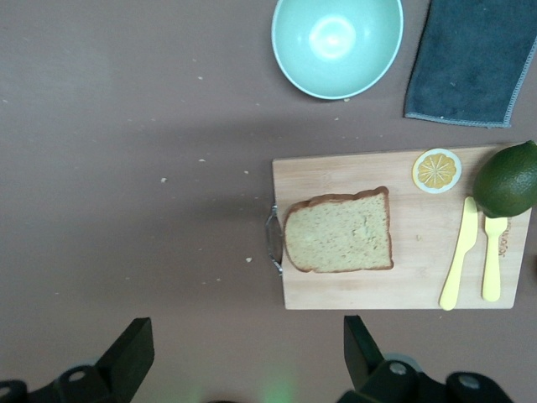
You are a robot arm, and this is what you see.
To hold on to the part of the cutting board @ x=425, y=220 with a single half-width crop, which side should I cut away, right or left? left
If the robot shifts sideways to the camera's right, does it go away from or toward the cutting board @ x=425, y=220? toward
